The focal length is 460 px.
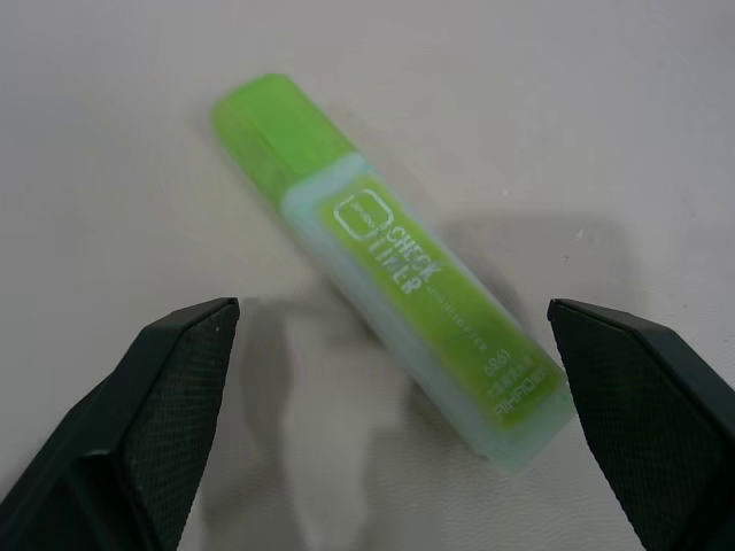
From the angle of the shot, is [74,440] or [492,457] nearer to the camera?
[74,440]

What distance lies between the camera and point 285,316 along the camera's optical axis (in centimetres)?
10.8

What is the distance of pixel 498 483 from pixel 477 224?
63 millimetres

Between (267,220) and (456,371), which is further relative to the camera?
(267,220)

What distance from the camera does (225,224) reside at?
0.375 feet

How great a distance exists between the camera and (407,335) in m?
0.09

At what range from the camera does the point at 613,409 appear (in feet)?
0.25

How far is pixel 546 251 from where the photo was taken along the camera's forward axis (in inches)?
4.63

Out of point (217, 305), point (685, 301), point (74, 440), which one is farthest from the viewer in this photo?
point (685, 301)

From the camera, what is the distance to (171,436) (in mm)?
68

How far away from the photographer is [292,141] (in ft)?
0.35

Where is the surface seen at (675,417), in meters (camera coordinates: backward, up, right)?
(-0.063, -0.020, 0.044)

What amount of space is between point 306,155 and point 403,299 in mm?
41

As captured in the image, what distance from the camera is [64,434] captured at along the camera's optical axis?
2.30 inches

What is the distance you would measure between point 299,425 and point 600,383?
2.41 inches

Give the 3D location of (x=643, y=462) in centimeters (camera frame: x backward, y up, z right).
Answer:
(-7.0, -2.9, 4.3)

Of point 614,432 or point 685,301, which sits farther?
point 685,301

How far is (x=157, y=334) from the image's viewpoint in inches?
2.88

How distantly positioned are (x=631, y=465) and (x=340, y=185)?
3.06 inches

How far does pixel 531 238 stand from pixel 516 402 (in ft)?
0.16

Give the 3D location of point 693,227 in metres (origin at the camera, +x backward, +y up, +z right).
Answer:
(-0.121, 0.013, 0.088)

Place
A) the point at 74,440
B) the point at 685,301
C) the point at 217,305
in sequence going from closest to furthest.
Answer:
1. the point at 74,440
2. the point at 217,305
3. the point at 685,301
